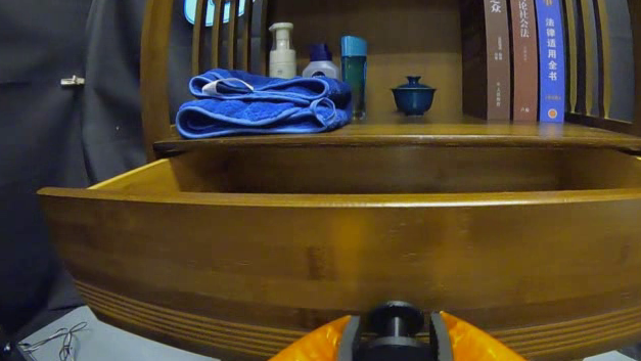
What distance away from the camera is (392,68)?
0.575m

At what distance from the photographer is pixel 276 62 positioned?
1.640ft

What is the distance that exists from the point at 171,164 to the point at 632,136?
0.487 meters

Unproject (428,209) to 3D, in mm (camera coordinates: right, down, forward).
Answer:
(46, 14, 139)

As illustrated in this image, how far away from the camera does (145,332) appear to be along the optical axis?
20.6 cm

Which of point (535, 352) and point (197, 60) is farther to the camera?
point (197, 60)

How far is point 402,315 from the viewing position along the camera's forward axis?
14.4 cm

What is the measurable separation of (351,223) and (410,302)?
0.055 meters

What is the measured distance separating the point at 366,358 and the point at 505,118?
0.419 m

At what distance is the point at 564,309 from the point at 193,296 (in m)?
0.214

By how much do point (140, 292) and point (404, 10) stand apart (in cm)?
62.6

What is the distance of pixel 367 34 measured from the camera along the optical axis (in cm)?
56.8

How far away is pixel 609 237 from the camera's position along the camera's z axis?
0.391 ft

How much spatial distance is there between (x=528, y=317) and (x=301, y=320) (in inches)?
4.86

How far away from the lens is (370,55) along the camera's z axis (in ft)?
1.896

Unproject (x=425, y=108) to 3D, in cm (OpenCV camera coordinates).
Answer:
(16.0, -12.9, 49.1)

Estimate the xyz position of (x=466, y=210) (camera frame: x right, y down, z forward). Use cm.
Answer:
(6.3, 1.5, 13.5)

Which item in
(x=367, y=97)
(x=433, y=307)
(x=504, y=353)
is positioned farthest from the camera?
(x=367, y=97)

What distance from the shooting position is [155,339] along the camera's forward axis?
0.204m

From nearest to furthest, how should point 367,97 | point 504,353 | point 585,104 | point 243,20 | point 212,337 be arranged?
point 504,353, point 212,337, point 585,104, point 243,20, point 367,97

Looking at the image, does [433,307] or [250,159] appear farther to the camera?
[250,159]

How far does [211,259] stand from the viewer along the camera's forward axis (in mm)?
172

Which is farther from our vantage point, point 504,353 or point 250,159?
point 250,159
